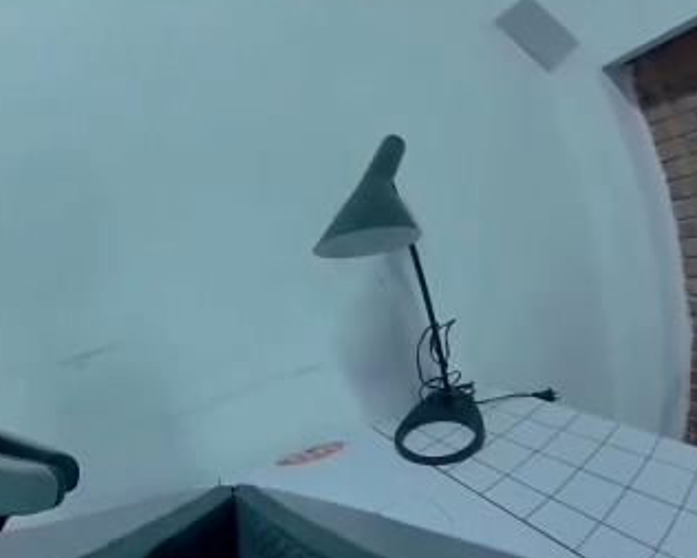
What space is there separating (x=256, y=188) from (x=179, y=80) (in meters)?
0.277

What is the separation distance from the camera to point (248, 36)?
633 mm

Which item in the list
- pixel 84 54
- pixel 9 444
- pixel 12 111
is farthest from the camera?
pixel 84 54

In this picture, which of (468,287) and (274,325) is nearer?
(274,325)

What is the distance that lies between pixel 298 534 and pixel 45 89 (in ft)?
2.687

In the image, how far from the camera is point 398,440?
53.8 centimetres

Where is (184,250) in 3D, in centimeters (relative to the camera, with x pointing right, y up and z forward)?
(-28.3, 5.7, 53.8)

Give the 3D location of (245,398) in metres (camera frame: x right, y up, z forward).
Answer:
(-0.176, -0.214, 0.552)

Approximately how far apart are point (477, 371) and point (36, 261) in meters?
0.937

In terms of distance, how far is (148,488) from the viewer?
17.90 inches

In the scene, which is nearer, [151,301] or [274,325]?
[151,301]

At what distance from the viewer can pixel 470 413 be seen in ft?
1.831

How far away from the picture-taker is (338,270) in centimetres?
65.2

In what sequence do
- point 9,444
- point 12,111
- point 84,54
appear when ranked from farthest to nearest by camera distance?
1. point 84,54
2. point 12,111
3. point 9,444

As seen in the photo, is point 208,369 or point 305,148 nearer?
point 208,369

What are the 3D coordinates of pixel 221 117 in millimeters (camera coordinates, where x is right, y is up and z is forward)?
(-225, 319, 591)

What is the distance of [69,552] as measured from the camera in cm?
3.5

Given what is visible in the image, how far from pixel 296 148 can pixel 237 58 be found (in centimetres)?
23.8

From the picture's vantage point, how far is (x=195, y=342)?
0.528m

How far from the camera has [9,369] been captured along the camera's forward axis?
1.240 feet

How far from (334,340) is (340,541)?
1.887 ft

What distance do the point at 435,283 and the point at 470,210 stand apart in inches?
8.01

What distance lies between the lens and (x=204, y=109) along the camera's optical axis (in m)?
0.578
